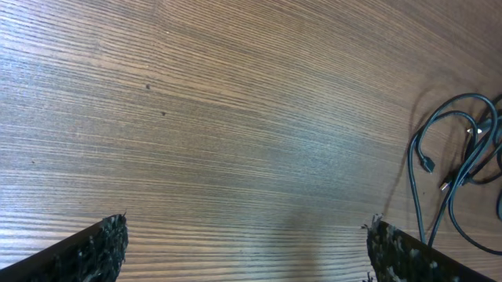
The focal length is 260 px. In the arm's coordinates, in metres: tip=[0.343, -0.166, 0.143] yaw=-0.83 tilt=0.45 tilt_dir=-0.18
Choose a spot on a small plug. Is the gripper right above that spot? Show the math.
Small plug: pixel (427, 164)
Where the gripper would land: (190, 147)
Error right in the picture ≈ 0.329 m
Error up in the picture ≈ -0.045 m
Picture right, in the arm's axes = (cos(yaw), sin(yaw)) = (cos(-0.83), sin(-0.83)) = (0.675, -0.738)
Picture up, in the arm's axes = (-sin(yaw), cos(yaw)) = (0.738, 0.675)
Move = error right × picture right + error up × picture up = 0.329 × (0.675, -0.738) + (-0.045) × (0.738, 0.675) = (0.189, -0.273) m
Goal = tip + move = (0.343, -0.166) + (0.189, -0.273) = (0.532, -0.439) m
Length of the move = √(0.189² + (-0.273)²) = 0.332 m
Lined up (within 0.02 m)? 0.332 ≥ 0.02, so no
